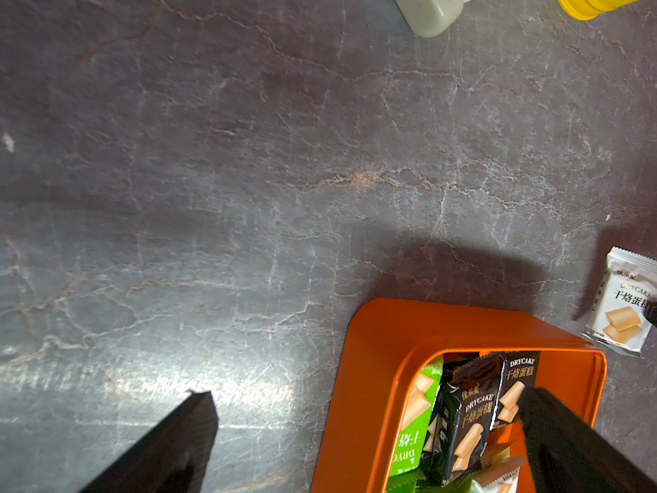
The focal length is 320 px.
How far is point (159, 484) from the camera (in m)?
0.071
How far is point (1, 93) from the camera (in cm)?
11.2
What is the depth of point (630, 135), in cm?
31.5
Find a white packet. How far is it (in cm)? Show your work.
Position in the image: (637, 277)
Endpoints: (610, 346), (642, 256)
Apparent size = sqrt((642 - 610)^2 + (346 - 256)^2) = 96 px
True size ≈ 8.6 cm
Distance from the camera = focal length * true size / apparent size = 320 * 8.6 / 96 = 28.7 cm
